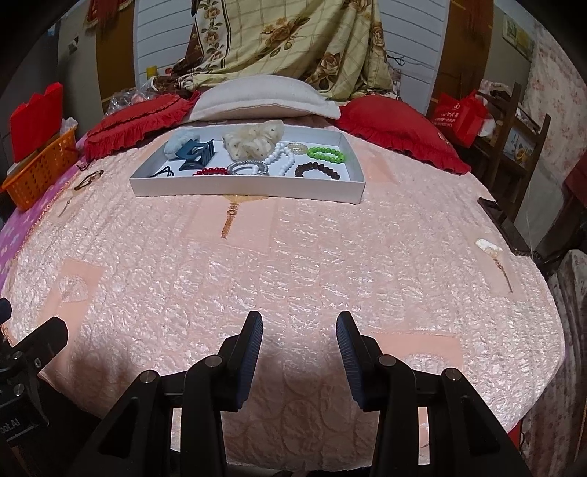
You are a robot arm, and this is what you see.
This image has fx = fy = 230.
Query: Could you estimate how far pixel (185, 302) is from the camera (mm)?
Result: I'd say 178 mm.
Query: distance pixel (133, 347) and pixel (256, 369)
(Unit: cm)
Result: About 10.8 cm, straight-line.
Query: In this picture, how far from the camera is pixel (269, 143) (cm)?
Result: Maybe 33.5 cm.
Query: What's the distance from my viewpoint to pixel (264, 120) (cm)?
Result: It's about 50.5 cm away.
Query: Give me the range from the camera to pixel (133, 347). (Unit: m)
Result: Maybe 0.144 m.
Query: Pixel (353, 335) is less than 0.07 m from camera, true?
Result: No.
